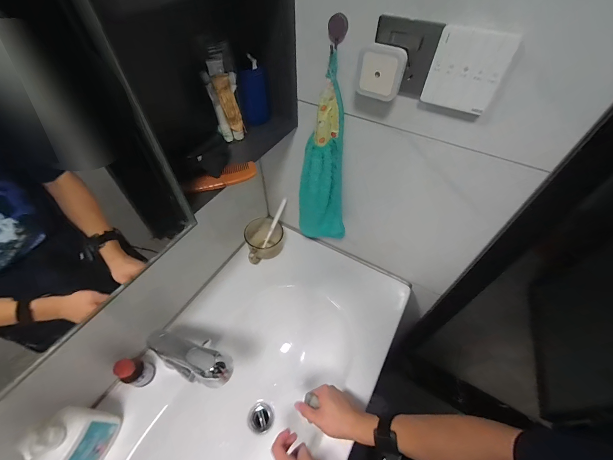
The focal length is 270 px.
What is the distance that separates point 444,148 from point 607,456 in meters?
1.50

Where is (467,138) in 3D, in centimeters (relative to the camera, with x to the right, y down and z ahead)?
(24.7, -14.0, 41.5)

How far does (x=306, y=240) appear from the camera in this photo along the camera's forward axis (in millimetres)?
810

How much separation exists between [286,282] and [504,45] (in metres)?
0.63

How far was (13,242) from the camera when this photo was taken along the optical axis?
1.828ft

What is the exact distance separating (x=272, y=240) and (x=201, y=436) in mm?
504

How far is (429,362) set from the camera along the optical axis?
1398 millimetres

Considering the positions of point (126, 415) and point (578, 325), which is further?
point (578, 325)

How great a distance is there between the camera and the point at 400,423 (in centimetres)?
41.3

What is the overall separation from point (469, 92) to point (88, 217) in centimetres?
80.6

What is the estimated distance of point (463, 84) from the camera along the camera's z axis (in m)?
0.36

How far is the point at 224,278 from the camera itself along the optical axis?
74.8cm

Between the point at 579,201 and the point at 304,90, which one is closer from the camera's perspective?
the point at 579,201

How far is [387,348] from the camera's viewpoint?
24.21 inches

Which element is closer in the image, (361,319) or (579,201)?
(579,201)

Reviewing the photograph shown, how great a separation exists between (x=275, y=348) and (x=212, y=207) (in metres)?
0.44

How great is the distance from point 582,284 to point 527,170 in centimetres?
40.1

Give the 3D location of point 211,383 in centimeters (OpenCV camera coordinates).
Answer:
(-15.1, 24.3, 42.7)

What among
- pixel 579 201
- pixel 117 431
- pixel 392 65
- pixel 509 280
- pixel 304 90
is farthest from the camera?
pixel 509 280

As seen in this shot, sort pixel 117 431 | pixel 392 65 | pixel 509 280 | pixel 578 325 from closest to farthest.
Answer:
pixel 392 65
pixel 117 431
pixel 578 325
pixel 509 280

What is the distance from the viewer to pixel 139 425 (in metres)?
0.55

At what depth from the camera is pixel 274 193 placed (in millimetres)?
787

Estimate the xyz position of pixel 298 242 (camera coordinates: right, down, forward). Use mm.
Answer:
(-23, 37, 810)
